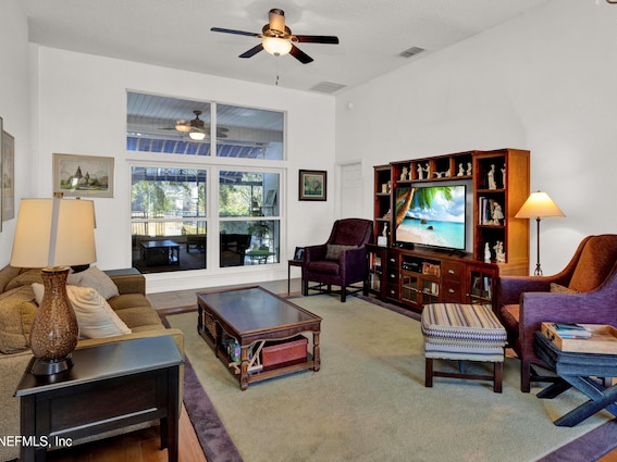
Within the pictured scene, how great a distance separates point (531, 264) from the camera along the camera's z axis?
3.99 metres

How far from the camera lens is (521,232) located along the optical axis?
391 centimetres

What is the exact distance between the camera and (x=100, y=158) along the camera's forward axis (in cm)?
524

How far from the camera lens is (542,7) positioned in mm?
3876

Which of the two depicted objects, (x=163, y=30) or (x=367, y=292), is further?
(x=367, y=292)

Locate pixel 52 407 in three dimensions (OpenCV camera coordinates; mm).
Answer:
(-1022, 704, 1551)

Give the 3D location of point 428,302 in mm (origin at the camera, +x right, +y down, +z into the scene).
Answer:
(1410, 847, 4643)

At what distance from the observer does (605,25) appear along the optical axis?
134 inches

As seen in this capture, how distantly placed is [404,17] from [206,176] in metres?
3.55

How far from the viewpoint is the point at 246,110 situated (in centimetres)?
644

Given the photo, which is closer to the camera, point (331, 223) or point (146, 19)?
point (146, 19)

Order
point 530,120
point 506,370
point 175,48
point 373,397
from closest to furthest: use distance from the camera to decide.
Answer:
point 373,397, point 506,370, point 530,120, point 175,48

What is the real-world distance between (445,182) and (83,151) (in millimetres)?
4678

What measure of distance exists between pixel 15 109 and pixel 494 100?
4934 millimetres

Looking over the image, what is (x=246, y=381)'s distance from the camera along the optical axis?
8.87 ft

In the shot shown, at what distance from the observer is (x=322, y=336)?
12.4 feet

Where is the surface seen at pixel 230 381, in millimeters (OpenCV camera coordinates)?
(-569, 1090, 2835)

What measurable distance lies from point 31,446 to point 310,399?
1.56 m

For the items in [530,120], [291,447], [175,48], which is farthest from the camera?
[175,48]

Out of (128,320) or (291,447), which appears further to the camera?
(128,320)

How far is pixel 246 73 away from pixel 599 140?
4.51 meters

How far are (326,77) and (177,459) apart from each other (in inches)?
217

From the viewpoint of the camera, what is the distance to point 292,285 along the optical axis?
622cm
